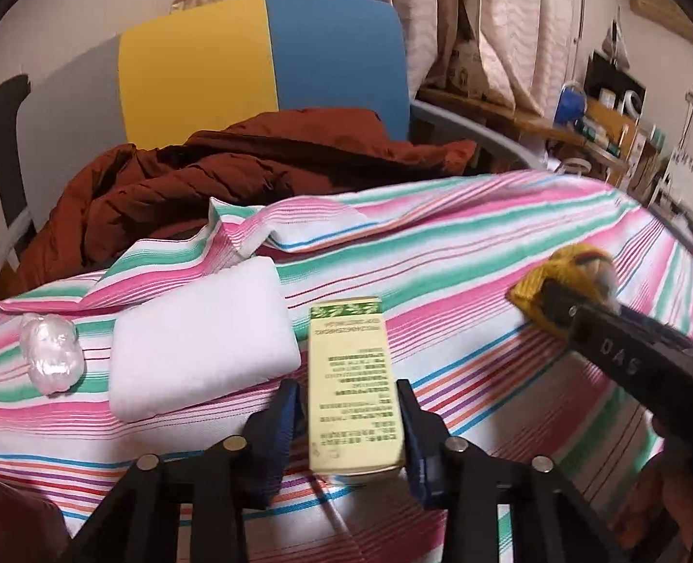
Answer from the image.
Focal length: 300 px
Input: How far away from the viewer does the rust-brown jacket seen at [216, 178] sit? (in mm)
Output: Estimated at 299 mm.
Input: Which is at a greater distance from the camera, the pale green printed box seen at [351, 381] or the striped cloth seen at [472, 241]?
Output: The striped cloth, I'd say.
Input: Compare the surface at [328, 459] with the folded white towel seen at [196, 338]: which one is closer to the camera?
Output: Closer: the surface at [328, 459]
Input: Which has the larger depth value, the surface at [133, 295] or the surface at [148, 118]?
Output: I'd go with the surface at [148, 118].
